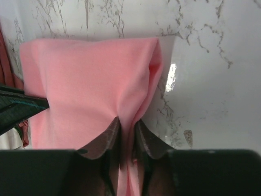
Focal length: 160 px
How far is the pink t-shirt at (89, 90) from where the picture was taken? Answer: Approx. 15.2 centimetres.
How far is pixel (241, 90) from where the picture was taken? Answer: Approx. 10.1 centimetres.
How far is pixel (177, 87) from where the picture was taken? Answer: Approx. 12.3 centimetres.
How far is pixel (231, 49) from where the picture was taken? Answer: Approx. 9.8 centimetres.
How far is pixel (162, 11) from where the picture was taken? Answer: Approx. 11.5 centimetres.
How far is pixel (99, 114) from where the picture was taken? Answer: Approx. 15.3 centimetres.
Quick one: depth of pixel (96, 165)? Answer: Approx. 4.6 centimetres.
